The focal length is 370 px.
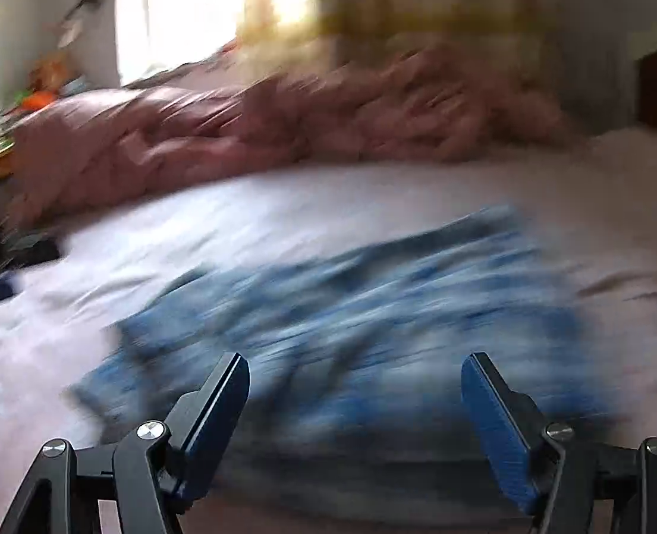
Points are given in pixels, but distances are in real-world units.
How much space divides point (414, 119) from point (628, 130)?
537 mm

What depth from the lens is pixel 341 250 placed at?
1.333 feet

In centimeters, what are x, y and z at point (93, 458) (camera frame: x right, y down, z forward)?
(-5.6, 4.5, 6.4)

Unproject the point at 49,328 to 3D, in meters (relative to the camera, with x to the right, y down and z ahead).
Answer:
(-0.310, 0.069, 0.313)

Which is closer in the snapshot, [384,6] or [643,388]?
[643,388]

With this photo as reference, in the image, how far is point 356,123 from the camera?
0.777 meters

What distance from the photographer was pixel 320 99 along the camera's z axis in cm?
78.2

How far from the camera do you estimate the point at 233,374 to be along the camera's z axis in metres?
0.103

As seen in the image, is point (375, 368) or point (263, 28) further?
point (263, 28)

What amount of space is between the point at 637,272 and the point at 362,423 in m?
0.347

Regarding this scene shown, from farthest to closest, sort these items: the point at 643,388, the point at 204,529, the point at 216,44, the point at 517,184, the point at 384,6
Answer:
the point at 216,44 → the point at 384,6 → the point at 517,184 → the point at 643,388 → the point at 204,529

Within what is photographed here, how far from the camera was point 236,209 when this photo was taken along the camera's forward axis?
576 millimetres

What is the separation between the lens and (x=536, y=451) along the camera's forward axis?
62 millimetres

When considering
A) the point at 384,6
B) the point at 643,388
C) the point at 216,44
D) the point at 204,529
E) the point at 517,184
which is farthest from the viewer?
the point at 216,44

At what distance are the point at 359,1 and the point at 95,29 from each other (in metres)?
1.309

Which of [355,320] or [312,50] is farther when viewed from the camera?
[312,50]

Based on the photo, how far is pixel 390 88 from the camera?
0.793 metres

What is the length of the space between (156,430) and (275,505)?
11.4 centimetres

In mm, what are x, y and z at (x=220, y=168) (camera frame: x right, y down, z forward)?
(-238, -212, 754)

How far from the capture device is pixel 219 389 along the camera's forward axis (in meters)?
0.093

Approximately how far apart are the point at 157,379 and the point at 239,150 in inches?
26.09

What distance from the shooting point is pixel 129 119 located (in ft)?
2.299

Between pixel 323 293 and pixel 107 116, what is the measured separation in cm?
73.9
